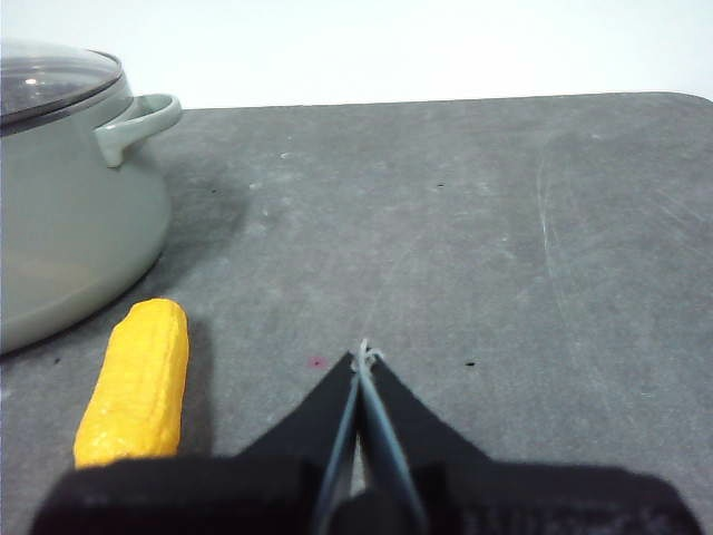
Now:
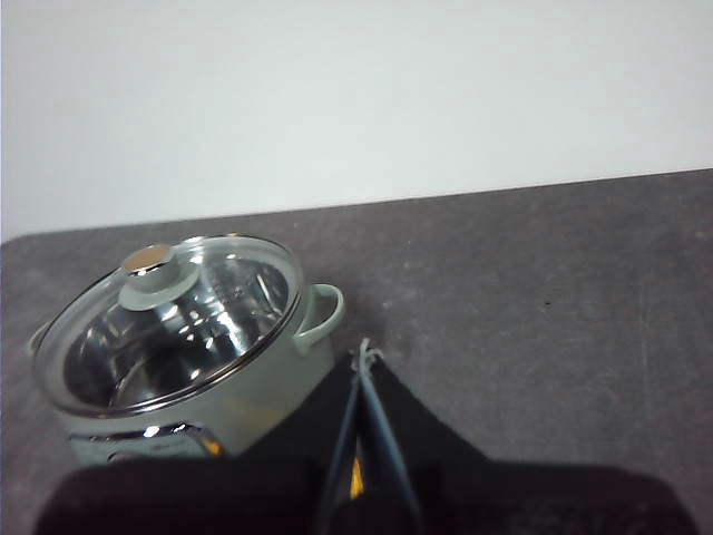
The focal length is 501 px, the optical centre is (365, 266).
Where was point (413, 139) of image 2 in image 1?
[301, 29]
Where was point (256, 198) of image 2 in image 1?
hidden
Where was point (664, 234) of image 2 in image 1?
[560, 135]
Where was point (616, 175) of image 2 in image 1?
[512, 95]
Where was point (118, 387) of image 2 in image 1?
out of view
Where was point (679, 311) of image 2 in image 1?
[578, 190]
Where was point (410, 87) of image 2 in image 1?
out of view
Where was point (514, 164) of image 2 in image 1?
[410, 72]
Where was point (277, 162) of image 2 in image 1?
[135, 43]
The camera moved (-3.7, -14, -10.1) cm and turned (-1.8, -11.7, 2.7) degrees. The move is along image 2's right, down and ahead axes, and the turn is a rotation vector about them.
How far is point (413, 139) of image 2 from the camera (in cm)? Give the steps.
Same point in image 1: (301, 29)
Lens distortion: small
With the camera's turn undone = (301, 29) rotated by (1.8, 11.7, -2.7) degrees = (392, 12)
Disparity in y = 12 - 139 = -127 px
Pixels from centre = 12 - 266 = -254 px
Depth = (focal length · move down - pixels from centre · move ahead) / disparity = (501 · (-14) - (-254) · (-10.1)) / (-127) = (-7014 - 2565.4) / (-127) = -9579.4 / (-127) = 75.4 cm
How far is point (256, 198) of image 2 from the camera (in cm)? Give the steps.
Same point in image 1: hidden, so can't triangulate
Depth ≈ 87.5 cm
